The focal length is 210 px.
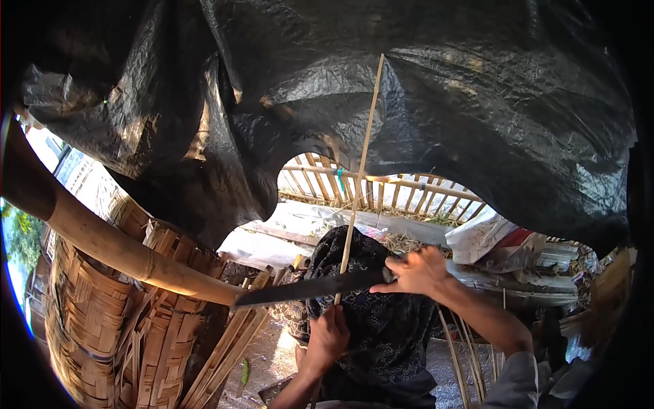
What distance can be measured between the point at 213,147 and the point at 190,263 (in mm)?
561

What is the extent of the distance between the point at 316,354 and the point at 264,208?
79.4 centimetres

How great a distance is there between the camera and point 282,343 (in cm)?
55.3

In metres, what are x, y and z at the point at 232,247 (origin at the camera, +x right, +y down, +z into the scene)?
(-0.663, 0.377, 1.400)

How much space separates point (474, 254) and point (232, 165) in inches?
53.03

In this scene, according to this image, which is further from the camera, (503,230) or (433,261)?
(503,230)

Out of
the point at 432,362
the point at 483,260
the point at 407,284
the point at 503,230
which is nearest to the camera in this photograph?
the point at 407,284

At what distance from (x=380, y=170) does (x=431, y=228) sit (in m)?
0.64

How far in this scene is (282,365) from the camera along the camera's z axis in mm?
504

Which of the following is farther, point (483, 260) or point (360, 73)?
point (483, 260)

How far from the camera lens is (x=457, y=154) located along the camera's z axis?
69.5 centimetres

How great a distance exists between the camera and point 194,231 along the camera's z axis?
1219mm

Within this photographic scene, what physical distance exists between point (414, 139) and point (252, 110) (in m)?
0.68

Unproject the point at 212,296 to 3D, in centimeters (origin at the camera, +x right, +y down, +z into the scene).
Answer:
(-33.2, 30.1, 51.4)

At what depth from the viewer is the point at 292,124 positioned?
93.3cm

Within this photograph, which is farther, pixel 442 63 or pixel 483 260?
pixel 483 260

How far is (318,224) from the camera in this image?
1465 millimetres

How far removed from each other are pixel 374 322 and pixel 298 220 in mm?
1254

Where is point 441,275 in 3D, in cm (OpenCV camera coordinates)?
(20.0, 13.5, 29.5)

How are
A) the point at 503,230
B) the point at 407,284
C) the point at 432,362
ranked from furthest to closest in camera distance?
the point at 503,230 → the point at 432,362 → the point at 407,284

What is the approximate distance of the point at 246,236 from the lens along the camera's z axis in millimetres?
1537

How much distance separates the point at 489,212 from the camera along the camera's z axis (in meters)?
0.83

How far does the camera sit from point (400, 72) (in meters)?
0.58
